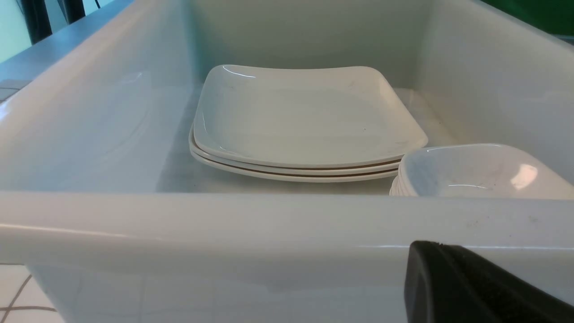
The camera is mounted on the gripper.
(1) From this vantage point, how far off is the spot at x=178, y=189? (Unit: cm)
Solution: 37.5 centimeters from the camera.
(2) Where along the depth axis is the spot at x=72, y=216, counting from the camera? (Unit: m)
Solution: Close to 0.123 meters.
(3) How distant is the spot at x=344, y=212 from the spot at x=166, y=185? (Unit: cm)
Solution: approx 28.1 centimeters
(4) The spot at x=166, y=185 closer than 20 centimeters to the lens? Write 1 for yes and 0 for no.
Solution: 0
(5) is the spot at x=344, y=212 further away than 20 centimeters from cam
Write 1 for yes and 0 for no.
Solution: 0
